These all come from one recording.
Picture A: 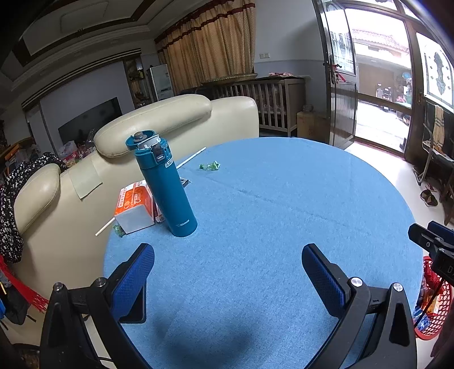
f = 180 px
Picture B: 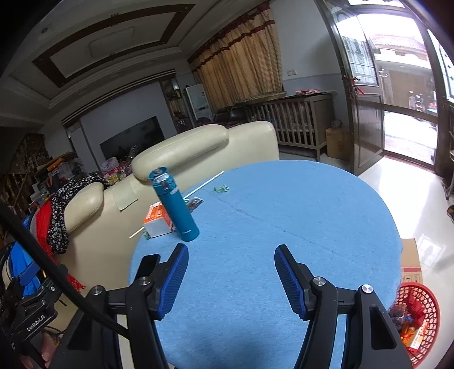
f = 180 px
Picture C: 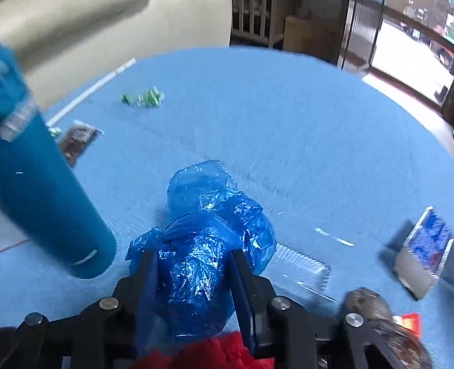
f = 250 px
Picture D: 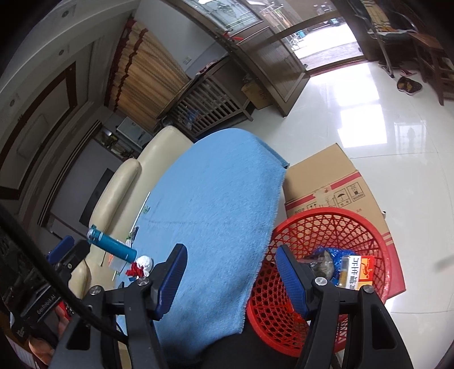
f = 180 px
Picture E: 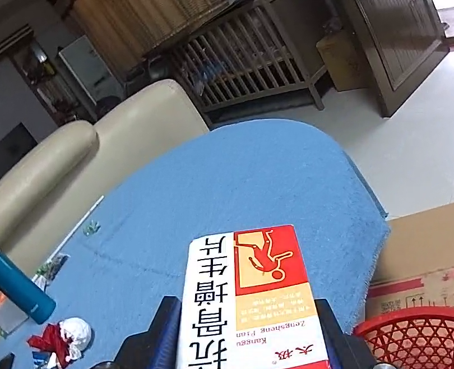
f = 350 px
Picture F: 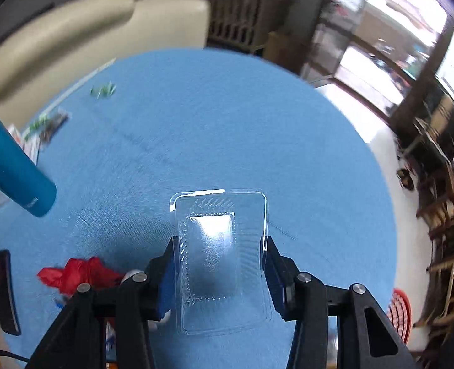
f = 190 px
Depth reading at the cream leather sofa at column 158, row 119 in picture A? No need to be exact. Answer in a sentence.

The range from the camera to the cream leather sofa at column 158, row 119 in picture A is 58 cm.

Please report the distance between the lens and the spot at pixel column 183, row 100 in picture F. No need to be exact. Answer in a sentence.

From the lens, the spot at pixel column 183, row 100 in picture F is about 32 cm away.

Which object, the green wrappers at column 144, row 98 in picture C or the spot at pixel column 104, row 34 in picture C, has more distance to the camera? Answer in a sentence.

Depth comparison of the green wrappers at column 144, row 98 in picture C and the spot at pixel column 104, row 34 in picture C: the farther is the spot at pixel column 104, row 34 in picture C.

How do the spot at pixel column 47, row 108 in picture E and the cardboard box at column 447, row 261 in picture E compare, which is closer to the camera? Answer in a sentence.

Weighing the spot at pixel column 47, row 108 in picture E against the cardboard box at column 447, row 261 in picture E for camera distance, the nearer is the cardboard box at column 447, row 261 in picture E.

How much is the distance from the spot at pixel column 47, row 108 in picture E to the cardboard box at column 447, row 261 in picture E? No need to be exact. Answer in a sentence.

The straight-line distance between the spot at pixel column 47, row 108 in picture E and the cardboard box at column 447, row 261 in picture E is 514 cm.

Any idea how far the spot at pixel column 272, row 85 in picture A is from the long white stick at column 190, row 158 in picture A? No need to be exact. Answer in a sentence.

A straight line from the spot at pixel column 272, row 85 in picture A to the long white stick at column 190, row 158 in picture A would be 170 cm long.

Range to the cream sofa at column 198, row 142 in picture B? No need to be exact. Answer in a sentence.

The camera is separated from the cream sofa at column 198, row 142 in picture B by 81 cm.

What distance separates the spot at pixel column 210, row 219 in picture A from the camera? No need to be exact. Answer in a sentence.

The spot at pixel column 210, row 219 in picture A has a depth from the camera of 40 cm.

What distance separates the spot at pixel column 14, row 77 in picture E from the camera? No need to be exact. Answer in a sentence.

The spot at pixel column 14, row 77 in picture E has a depth from the camera of 410 cm.

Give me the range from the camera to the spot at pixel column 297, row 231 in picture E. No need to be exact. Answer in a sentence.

The photo places the spot at pixel column 297, row 231 in picture E at a depth of 41 cm.

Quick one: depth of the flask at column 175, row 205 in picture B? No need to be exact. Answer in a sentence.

In camera coordinates, the flask at column 175, row 205 in picture B has a depth of 47 cm.

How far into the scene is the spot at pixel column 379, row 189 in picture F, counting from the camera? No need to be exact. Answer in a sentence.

The estimated depth of the spot at pixel column 379, row 189 in picture F from the camera is 28 cm.

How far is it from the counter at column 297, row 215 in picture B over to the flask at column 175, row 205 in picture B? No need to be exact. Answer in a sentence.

Measured point to point, the counter at column 297, row 215 in picture B and the flask at column 175, row 205 in picture B are 35 cm apart.

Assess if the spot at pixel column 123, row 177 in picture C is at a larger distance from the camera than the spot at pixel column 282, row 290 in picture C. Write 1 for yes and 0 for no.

1

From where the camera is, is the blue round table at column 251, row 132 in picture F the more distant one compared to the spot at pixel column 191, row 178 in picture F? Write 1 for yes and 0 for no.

1

